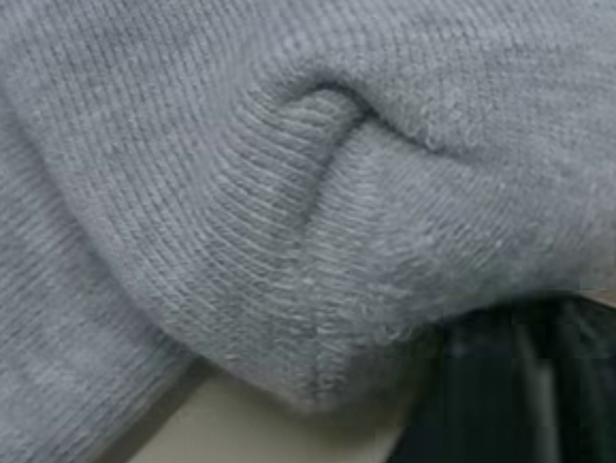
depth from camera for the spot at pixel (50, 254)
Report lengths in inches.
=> The spot at pixel (50, 254) sits about 4.0 in away.
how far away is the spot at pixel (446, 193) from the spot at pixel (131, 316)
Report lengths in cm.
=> It comes to 3.8 cm.
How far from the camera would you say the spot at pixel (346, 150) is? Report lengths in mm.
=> About 87 mm from the camera.
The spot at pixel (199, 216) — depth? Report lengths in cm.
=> 8.8 cm, roughly.
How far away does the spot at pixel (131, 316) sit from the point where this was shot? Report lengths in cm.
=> Maybe 9.7 cm.
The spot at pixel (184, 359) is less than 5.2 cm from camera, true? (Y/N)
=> N
